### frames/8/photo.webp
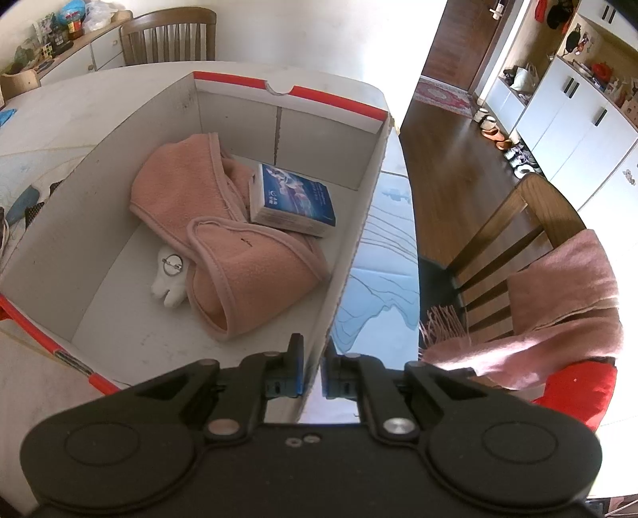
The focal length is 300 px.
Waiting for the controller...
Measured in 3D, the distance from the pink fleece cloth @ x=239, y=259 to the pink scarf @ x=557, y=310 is 0.461 metres.
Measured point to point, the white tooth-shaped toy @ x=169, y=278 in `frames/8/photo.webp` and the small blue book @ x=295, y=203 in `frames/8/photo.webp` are 0.120 metres apart.
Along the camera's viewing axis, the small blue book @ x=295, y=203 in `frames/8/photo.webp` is 0.241 metres out.
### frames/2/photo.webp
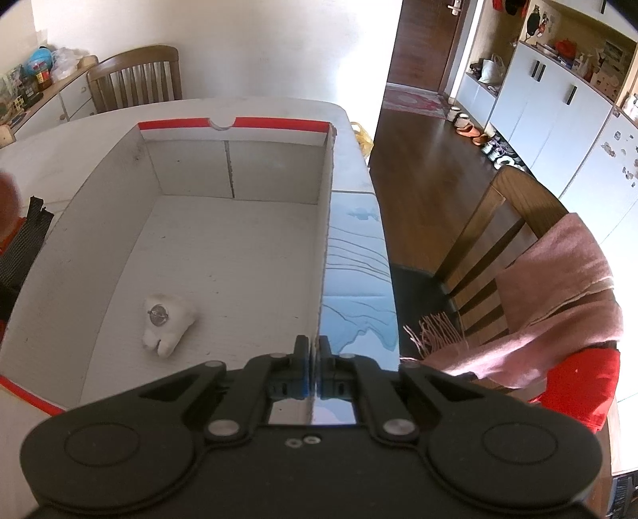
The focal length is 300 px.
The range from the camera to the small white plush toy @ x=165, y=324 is 0.212 metres.
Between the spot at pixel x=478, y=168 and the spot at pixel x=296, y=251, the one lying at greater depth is the spot at pixel x=478, y=168.
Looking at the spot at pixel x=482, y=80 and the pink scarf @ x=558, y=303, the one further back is the spot at pixel x=482, y=80.
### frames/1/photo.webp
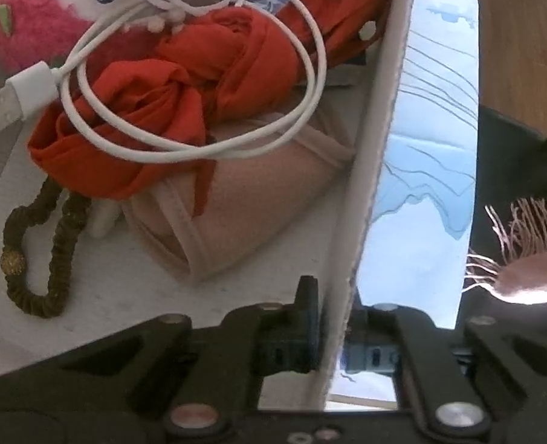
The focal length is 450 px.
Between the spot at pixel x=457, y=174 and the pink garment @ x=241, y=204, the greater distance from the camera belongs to the spot at pixel x=457, y=174.
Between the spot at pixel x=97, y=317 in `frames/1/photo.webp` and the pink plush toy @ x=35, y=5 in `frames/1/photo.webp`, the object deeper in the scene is the spot at pixel x=97, y=317 in `frames/1/photo.webp`.
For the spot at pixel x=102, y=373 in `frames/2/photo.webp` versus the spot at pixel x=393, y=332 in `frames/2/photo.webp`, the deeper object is the spot at pixel x=393, y=332 in `frames/2/photo.webp`.
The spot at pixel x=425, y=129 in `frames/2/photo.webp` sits 1.964 metres from the camera.
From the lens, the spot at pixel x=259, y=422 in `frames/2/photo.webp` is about 0.061 metres away.
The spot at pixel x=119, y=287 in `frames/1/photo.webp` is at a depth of 0.208 metres.
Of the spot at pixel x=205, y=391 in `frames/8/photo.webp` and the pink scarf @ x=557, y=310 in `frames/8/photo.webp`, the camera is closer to the spot at pixel x=205, y=391 in `frames/8/photo.webp`.
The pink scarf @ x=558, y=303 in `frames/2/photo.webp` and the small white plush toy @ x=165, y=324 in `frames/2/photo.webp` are 0.488 metres apart.
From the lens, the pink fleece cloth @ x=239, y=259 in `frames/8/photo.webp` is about 0.191 metres away.
